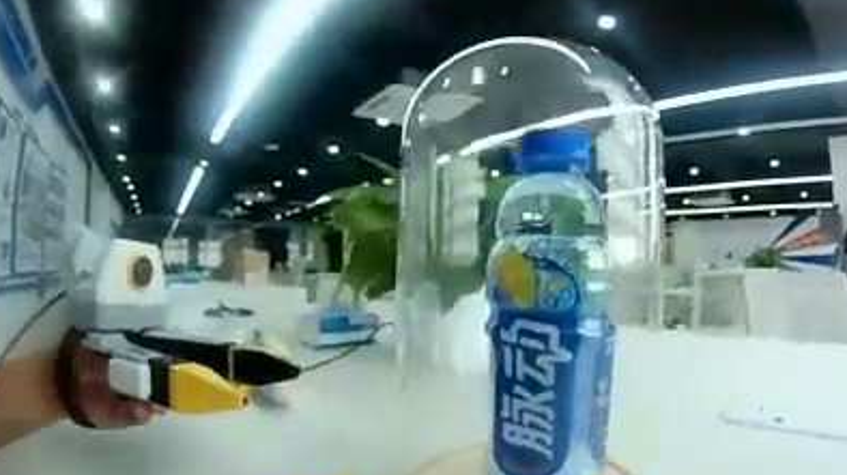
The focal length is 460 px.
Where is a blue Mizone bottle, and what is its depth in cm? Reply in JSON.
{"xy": [551, 336], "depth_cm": 21.1}
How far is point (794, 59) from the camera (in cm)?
266.6
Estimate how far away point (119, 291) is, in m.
0.258
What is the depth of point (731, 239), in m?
4.672
